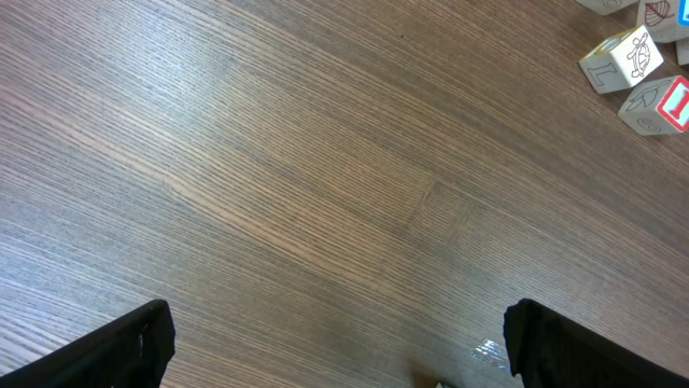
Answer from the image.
hand-cam up/down offset from the gripper's centerline to the pale wooden cube located at (654, 111): up 17 millimeters
lateral gap from the gripper to the plain pale cube located at (626, 57): right 191 millimeters
the plain pale cube located at (626, 57) vertical offset from gripper line, tool frame: up 53 millimeters
the pale wooden cube located at (654, 111) left-right offset relative to the gripper: right 220 millimeters
